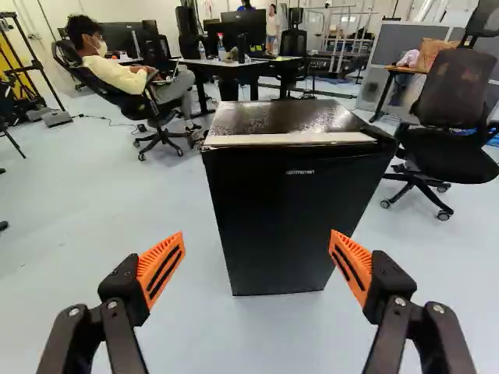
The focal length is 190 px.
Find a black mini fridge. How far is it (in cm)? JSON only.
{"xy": [295, 167], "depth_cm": 45.9}
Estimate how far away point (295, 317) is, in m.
0.848
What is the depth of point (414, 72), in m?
2.263
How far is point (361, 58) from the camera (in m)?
5.056
